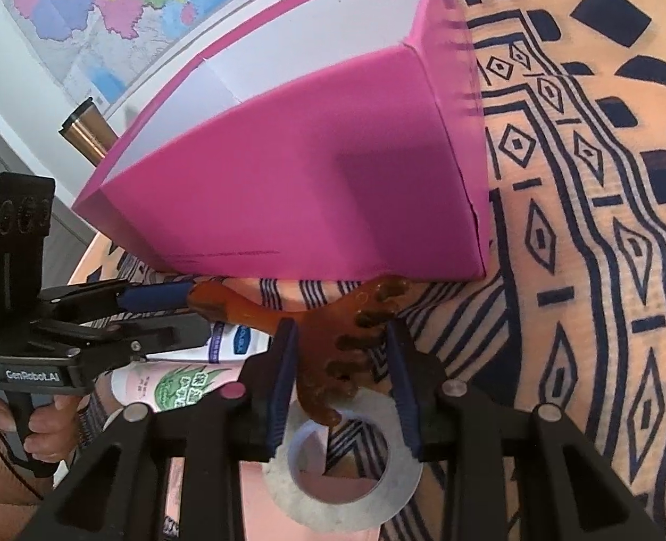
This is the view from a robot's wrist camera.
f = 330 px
Could you estimate how far the tape roll at (x=342, y=465) is from the camera? Give it in m. Reply in plain English.
Relative to the camera, the tape roll at (x=342, y=465) sits at a depth of 0.115 meters.

camera to the surface at (x=289, y=273) distance pls
Give it in m. Reply in plain English.
The surface at (x=289, y=273) appears at a camera distance of 0.175 meters.

In this picture, how far from the camera is the surface at (x=472, y=304)? Give it in m. Reply in plain English.
In this image, the depth of the surface at (x=472, y=304) is roughly 0.121 meters.

The surface at (x=253, y=13) is further than the surface at (x=184, y=375) by how much? Give it in m. Reply in plain English.
The extra depth of the surface at (x=253, y=13) over the surface at (x=184, y=375) is 0.141 meters.

For the log: distance between the surface at (x=443, y=132) and the tape roll at (x=342, y=465)? Give it in m. Reply in plain English.
The vector from the surface at (x=443, y=132) to the tape roll at (x=342, y=465) has a length of 0.122 meters.

